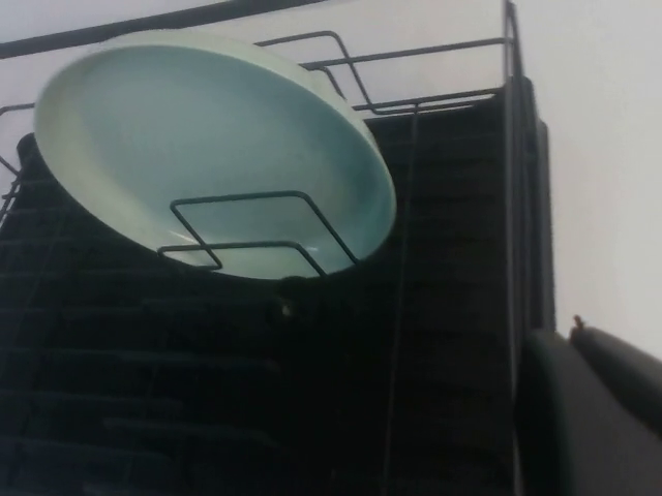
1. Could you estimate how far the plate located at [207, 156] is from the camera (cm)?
33.1 cm.
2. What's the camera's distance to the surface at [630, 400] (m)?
0.089 m.
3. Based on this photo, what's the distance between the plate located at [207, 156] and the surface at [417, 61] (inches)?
9.3 in.
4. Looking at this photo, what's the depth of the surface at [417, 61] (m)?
0.496 m.
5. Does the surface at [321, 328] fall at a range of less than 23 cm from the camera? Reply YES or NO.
NO.
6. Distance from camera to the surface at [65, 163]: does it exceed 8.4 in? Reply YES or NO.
YES.
